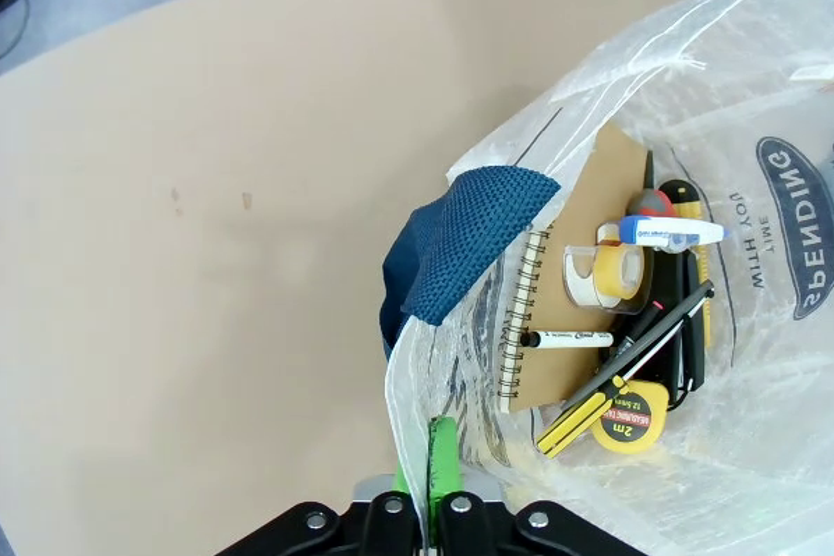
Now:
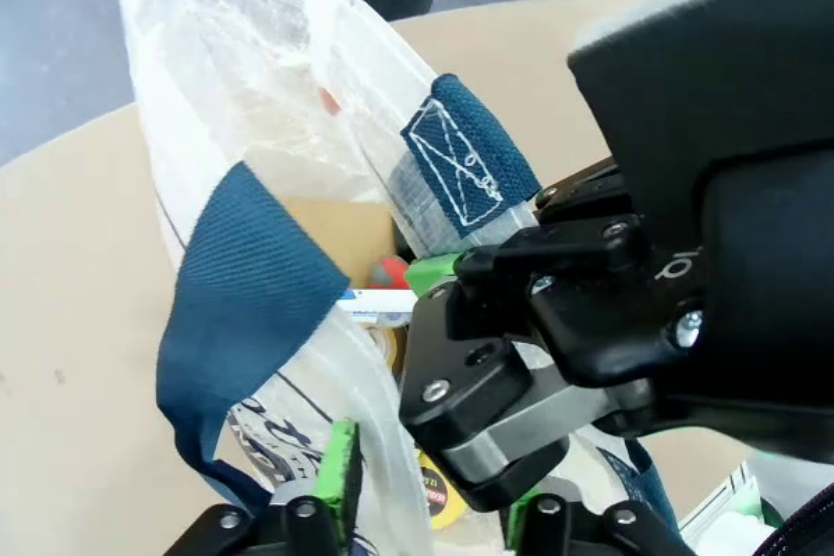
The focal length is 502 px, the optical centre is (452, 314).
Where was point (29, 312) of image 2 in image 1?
[218, 118]
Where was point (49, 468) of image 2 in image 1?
[203, 283]
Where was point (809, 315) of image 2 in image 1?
on the gripper
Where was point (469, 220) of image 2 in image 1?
moved
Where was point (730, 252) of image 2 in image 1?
on the gripper
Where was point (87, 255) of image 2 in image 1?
[299, 72]
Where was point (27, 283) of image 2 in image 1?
[221, 89]
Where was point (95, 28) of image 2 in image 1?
out of view
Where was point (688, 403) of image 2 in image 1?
on the gripper
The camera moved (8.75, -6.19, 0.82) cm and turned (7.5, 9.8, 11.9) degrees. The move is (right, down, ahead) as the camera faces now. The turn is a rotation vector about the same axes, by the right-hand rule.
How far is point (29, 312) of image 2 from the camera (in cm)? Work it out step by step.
Match in image 1: (218, 118)
Lens distortion: too large to triangulate
Estimated depth ≈ 31.7 cm
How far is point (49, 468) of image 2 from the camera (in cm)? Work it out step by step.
Match in image 1: (203, 283)
Lens distortion: too large to triangulate
Estimated depth ≈ 31.0 cm
